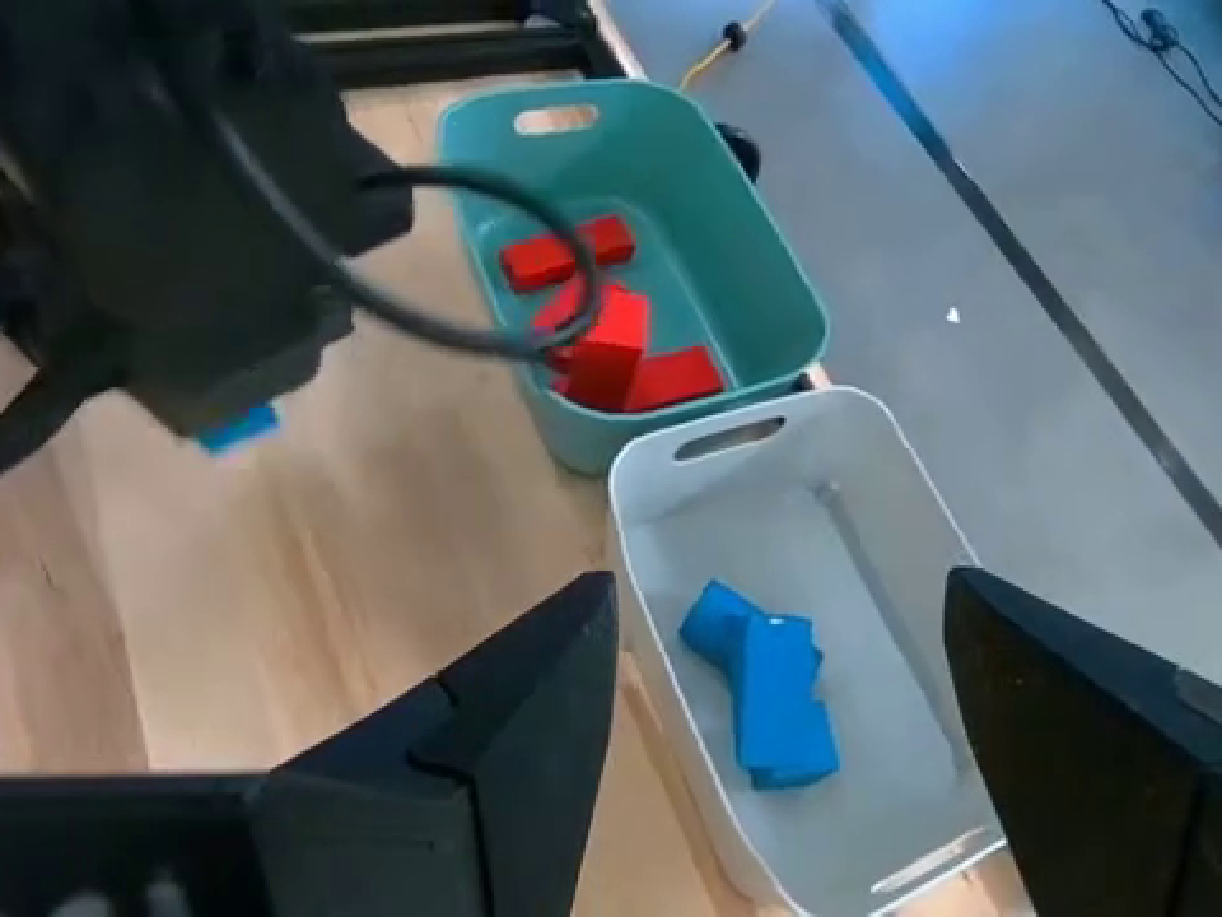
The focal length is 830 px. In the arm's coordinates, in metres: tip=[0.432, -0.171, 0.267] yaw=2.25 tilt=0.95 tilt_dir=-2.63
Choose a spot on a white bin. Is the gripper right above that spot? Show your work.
White bin: at (905, 551)
Where the gripper would land: (580, 863)
Offset right in the picture: about 0.136 m
Offset up in the picture: about 0.133 m
Picture right, in the arm's axes = (cos(yaw), sin(yaw)) = (cos(2.25), sin(2.25)) = (-0.628, 0.778)
Picture up, in the arm's axes = (-sin(yaw), cos(yaw)) = (-0.778, -0.628)
Move = offset right * picture right + offset up * picture up = 0.136 * (-0.628, 0.778) + 0.133 * (-0.778, -0.628) = (-0.189, 0.022) m
Goal = tip + move = (0.432, -0.171) + (-0.189, 0.022) = (0.243, -0.149) m
Distance to move = sqrt((-0.189)^2 + 0.022^2) = 0.190 m
Lined up (within 0.02 m)? 0.190 >= 0.02, so no
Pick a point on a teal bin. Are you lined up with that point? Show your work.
Teal bin: at (645, 230)
Where the gripper would land: (580, 863)
Offset right in the picture: about 0.005 m
Offset up in the picture: about 0.348 m
Picture right, in the arm's axes = (cos(yaw), sin(yaw)) = (cos(2.25), sin(2.25)) = (-0.628, 0.778)
Picture up, in the arm's axes = (-sin(yaw), cos(yaw)) = (-0.778, -0.628)
Move = offset right * picture right + offset up * picture up = 0.005 * (-0.628, 0.778) + 0.348 * (-0.778, -0.628) = (-0.274, -0.215) m
Goal = tip + move = (0.432, -0.171) + (-0.274, -0.215) = (0.158, -0.386) m
Distance to move = sqrt((-0.274)^2 + (-0.215)^2) = 0.348 m
Lined up (within 0.02 m)? 0.348 >= 0.02, so no
